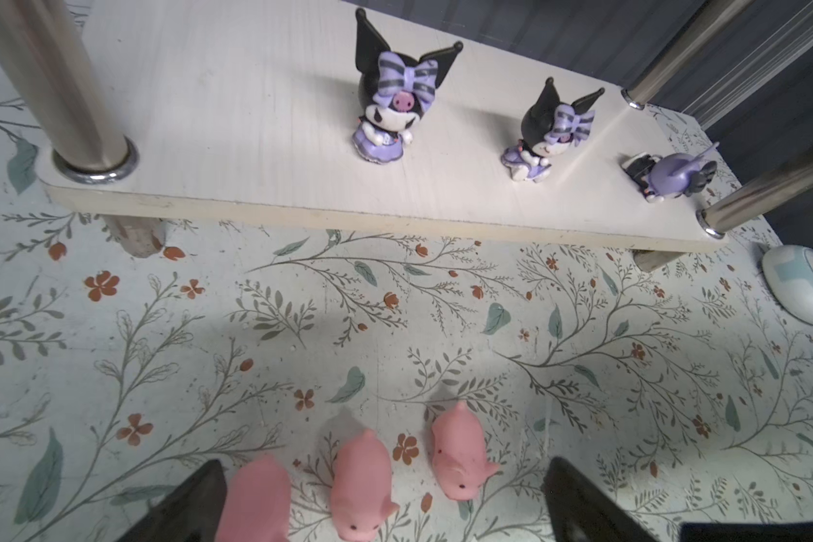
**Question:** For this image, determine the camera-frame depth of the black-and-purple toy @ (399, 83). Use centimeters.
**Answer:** I'd estimate 15.2 centimetres.

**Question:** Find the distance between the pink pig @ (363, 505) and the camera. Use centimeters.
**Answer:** It's 15.9 centimetres away.

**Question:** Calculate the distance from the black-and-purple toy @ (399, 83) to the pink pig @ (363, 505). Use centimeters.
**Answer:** The distance is about 18.9 centimetres.

